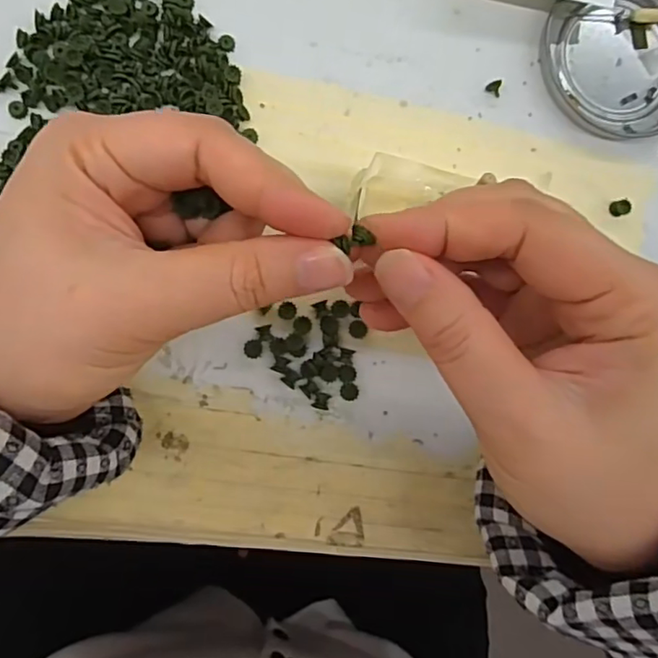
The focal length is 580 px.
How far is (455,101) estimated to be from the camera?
10.12 inches

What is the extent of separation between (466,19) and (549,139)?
0.221 ft

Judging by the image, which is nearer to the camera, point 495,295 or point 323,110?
point 495,295

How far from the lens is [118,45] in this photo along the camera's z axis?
0.752ft

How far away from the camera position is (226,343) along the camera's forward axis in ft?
0.801

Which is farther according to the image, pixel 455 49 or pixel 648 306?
pixel 455 49

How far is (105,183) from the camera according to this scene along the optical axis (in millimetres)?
150

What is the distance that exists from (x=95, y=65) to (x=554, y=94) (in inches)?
7.98

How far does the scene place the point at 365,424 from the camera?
0.835 feet

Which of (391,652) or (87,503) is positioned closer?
(87,503)

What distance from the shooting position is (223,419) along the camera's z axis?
246 millimetres

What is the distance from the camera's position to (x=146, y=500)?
0.241m

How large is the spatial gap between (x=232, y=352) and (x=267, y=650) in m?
0.190

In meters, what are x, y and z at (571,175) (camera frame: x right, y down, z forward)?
(0.113, -0.072, 0.266)

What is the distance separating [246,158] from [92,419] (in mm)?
106

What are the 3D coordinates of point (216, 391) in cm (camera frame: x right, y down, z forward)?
(-4.7, 2.6, 24.5)

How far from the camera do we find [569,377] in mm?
156

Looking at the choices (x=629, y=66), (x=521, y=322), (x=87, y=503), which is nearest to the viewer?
(x=521, y=322)

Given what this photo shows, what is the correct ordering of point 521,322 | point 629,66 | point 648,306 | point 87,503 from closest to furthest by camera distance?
point 648,306 → point 521,322 → point 87,503 → point 629,66

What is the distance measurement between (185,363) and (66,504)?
69mm

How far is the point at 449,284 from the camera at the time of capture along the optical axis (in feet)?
0.497

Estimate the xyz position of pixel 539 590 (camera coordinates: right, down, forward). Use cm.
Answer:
(6.3, 7.8, 18.2)

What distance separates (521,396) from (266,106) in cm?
16.6
